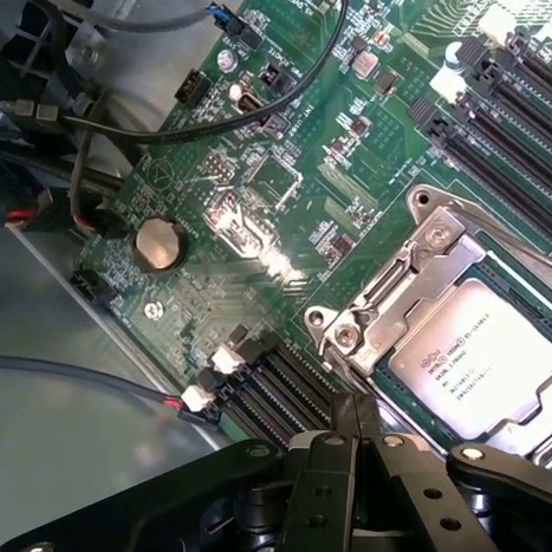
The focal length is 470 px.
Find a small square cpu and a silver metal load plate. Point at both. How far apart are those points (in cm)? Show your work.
Small square cpu: pixel (475, 358), depth ≈ 14.7 cm
Silver metal load plate: pixel (413, 304), depth ≈ 15.1 cm
Gap in the image plane ≈ 2.5 cm
Depth gap = 15.1 − 14.7 = 0.4 cm
Straight-line distance = √(gap in the image plane² + depth gap²) = √(2.5² + 0.4²) = 2.5 cm
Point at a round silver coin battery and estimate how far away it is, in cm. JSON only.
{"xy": [160, 244], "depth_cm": 18.1}
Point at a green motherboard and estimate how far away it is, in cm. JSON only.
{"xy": [294, 171], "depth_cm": 16.7}
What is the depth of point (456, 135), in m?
0.144
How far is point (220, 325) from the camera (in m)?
0.182
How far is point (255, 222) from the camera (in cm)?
17.3
